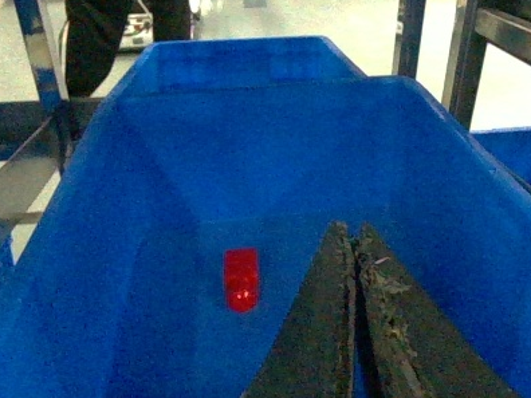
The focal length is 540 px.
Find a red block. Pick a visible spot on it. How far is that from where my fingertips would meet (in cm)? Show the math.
Where the fingertips would meet: at (349, 244), depth ≈ 10.1 cm
Red block: at (242, 279), depth ≈ 50.4 cm
Ahead = object depth - fingertip depth = 50.4 - 10.1 = 40.3 cm
Right of the fingertips ≈ -6.4 cm
Down from the fingertips ≈ 12.4 cm
Distance = √(ahead² + right² + down²) = √(40.3² + (-6.4)² + 12.4²) = 42.6 cm
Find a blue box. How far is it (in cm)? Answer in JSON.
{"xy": [510, 189], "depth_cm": 37.9}
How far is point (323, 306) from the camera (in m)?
0.077
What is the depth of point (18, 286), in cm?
29.1
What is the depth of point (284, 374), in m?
0.068
